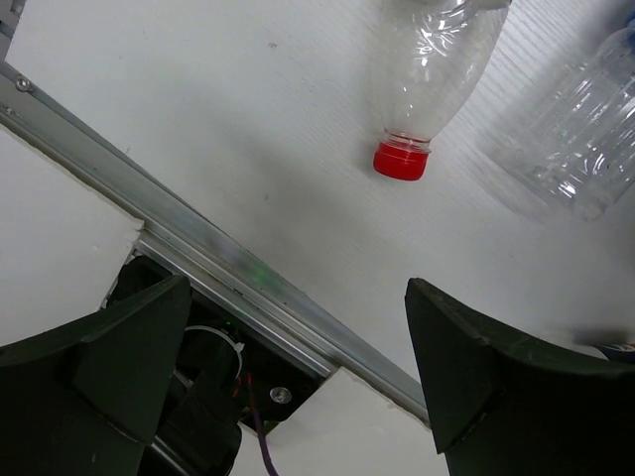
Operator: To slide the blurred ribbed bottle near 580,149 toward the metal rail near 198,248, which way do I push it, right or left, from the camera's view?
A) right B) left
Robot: B
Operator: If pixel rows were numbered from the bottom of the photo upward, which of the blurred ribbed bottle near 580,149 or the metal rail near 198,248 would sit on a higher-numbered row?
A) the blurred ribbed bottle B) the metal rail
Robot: A
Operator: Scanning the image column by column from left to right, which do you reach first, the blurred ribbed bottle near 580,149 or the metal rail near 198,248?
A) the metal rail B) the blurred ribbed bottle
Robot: A
